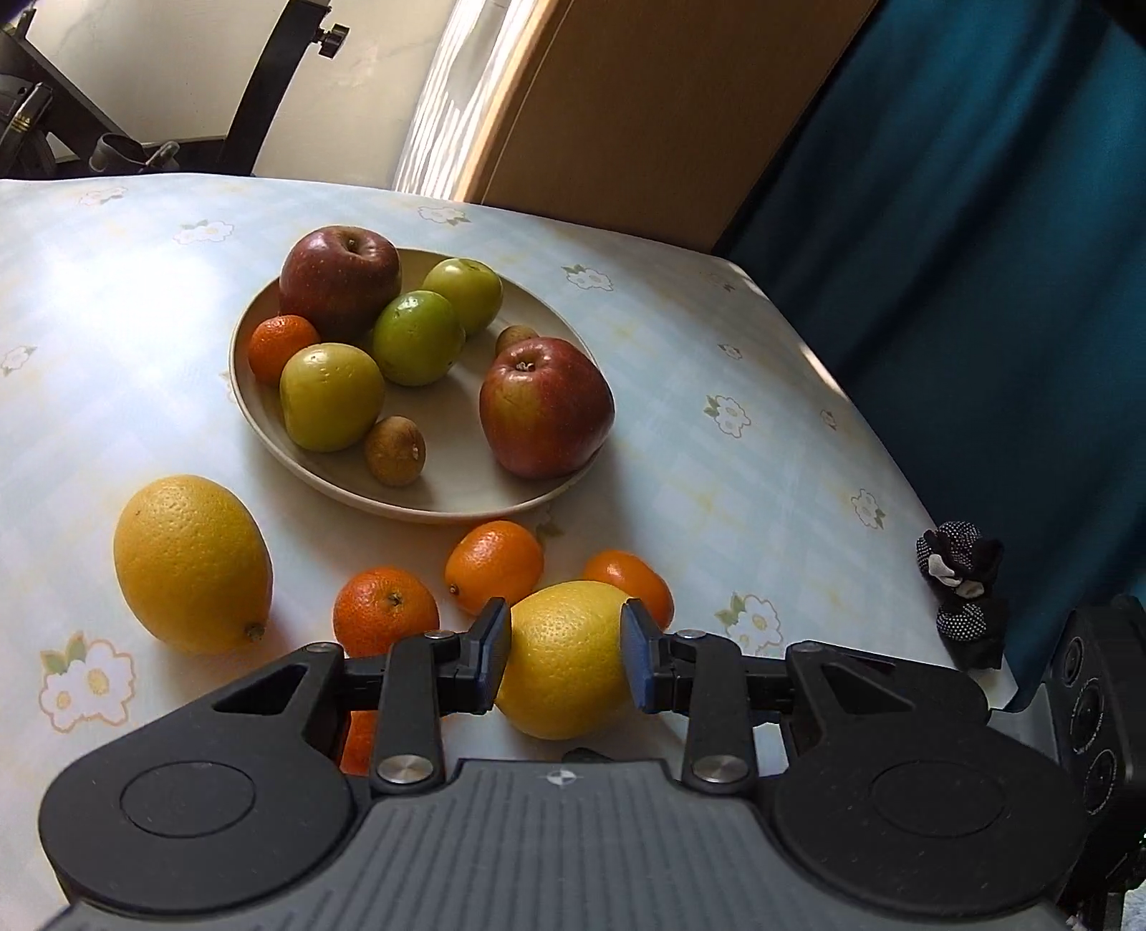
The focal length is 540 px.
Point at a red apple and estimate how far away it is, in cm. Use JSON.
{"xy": [546, 412], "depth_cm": 21.9}
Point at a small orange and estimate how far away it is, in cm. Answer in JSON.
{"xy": [499, 561], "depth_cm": 19.8}
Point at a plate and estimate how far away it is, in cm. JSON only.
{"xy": [463, 486], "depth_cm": 24.4}
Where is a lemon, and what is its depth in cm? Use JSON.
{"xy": [193, 563], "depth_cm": 12.7}
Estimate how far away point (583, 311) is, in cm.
39.0
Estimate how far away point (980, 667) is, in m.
0.315
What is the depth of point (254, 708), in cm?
7.4
